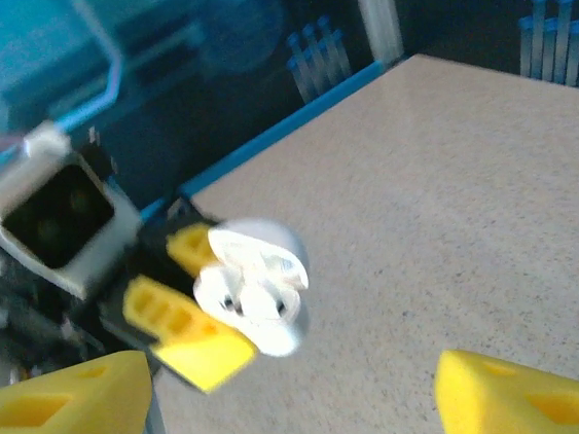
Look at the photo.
The camera is separated from the surface at (226, 159) by 0.837 m.
The z-distance from the camera to the surface at (451, 284) is 0.428 m.
The camera sees the surface at (335, 153) at a depth of 0.687 m.
The camera is separated from the surface at (340, 171) by 0.645 m.
The surface at (251, 387) is at a depth of 0.428 m.
From the viewpoint of this photo, the surface at (302, 1) is 0.774 m away.
Along the camera's viewing axis, the surface at (50, 350) is 0.458 m out.
